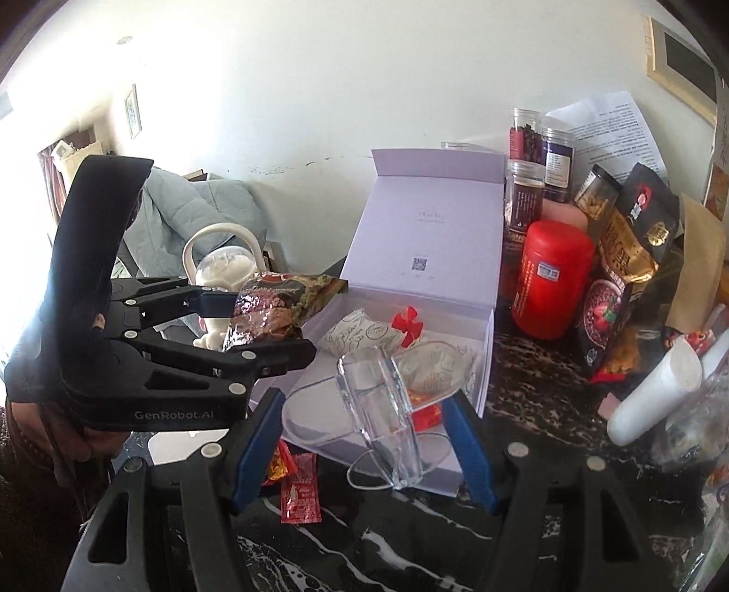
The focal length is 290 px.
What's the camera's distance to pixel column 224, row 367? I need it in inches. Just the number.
5
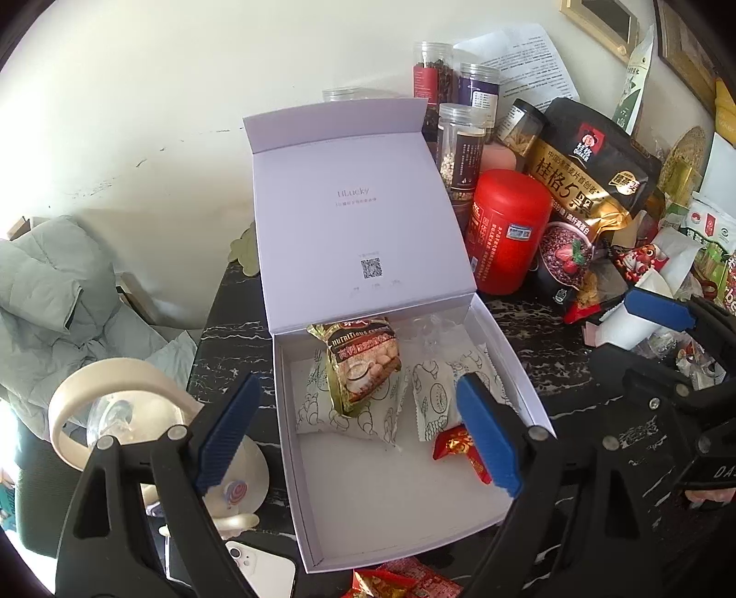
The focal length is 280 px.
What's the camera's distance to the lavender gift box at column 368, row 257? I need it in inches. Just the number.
11
